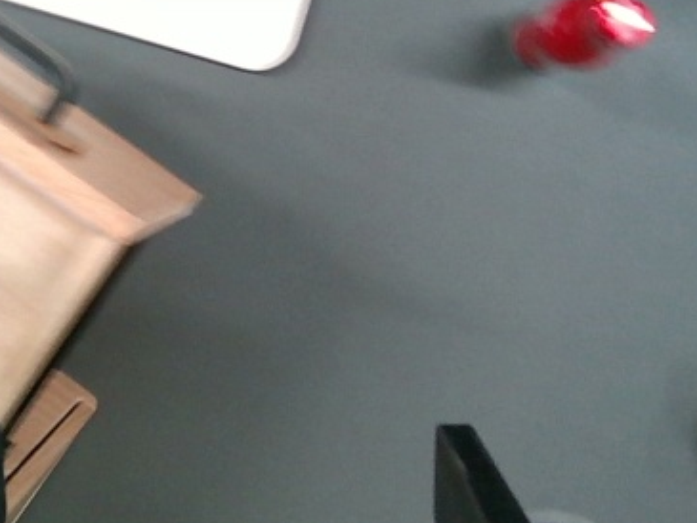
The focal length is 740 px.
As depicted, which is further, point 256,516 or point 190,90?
point 256,516

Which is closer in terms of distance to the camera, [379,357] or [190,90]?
[190,90]

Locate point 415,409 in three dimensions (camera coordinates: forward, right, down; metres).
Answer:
(0.682, 0.057, 0.130)

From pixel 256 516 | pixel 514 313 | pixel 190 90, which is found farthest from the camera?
pixel 256 516

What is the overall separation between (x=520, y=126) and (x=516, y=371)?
21.3 centimetres

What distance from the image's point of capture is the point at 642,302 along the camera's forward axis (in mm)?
662

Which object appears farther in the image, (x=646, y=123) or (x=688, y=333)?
(x=688, y=333)

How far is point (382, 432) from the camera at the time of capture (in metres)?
0.687

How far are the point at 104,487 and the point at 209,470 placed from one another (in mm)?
104

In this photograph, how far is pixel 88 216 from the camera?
301 millimetres

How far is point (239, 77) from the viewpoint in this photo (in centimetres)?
61.2

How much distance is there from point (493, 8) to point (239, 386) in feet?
1.296

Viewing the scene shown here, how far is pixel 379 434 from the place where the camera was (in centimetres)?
68.7

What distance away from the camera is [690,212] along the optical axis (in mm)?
645

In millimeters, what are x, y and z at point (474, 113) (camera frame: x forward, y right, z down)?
(623, 104, -124)

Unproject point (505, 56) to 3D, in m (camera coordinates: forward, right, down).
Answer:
(0.612, 0.128, -0.170)

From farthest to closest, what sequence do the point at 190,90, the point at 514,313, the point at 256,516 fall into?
the point at 256,516 → the point at 514,313 → the point at 190,90

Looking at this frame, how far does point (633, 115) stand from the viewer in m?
0.625

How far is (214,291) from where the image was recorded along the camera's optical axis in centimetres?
65.5

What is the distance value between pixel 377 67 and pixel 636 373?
0.344 metres

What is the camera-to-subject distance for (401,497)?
701 millimetres

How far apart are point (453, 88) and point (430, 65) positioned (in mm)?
27

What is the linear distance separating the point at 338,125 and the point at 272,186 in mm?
78
